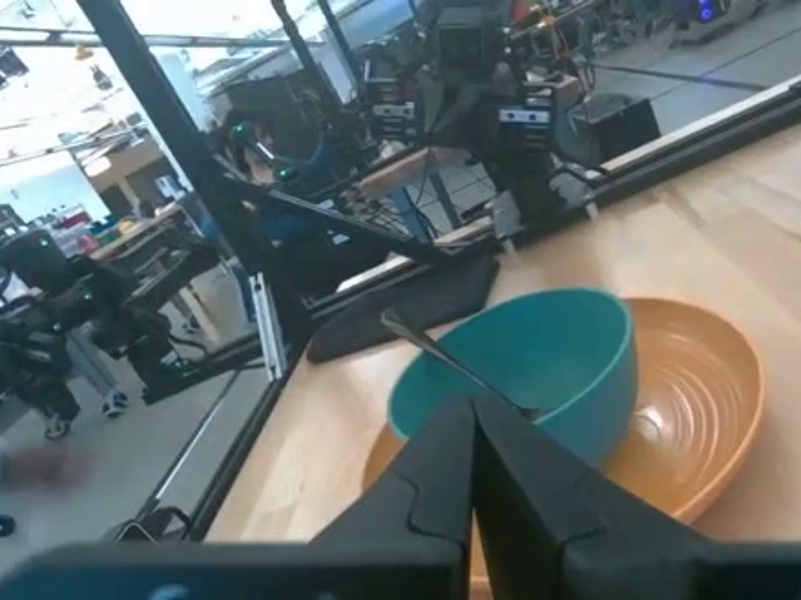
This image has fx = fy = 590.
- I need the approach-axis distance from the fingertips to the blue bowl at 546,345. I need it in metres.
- ~0.286 metres
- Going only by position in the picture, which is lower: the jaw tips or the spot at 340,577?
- the spot at 340,577
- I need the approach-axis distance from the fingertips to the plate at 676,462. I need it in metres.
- ~0.177 metres
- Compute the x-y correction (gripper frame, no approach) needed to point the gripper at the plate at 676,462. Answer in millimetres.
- 126 millimetres to the right and 123 millimetres down
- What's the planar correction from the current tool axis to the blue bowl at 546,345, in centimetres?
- 7.5 centimetres to the right and 9.9 centimetres down
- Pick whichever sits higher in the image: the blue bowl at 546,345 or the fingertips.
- the blue bowl at 546,345
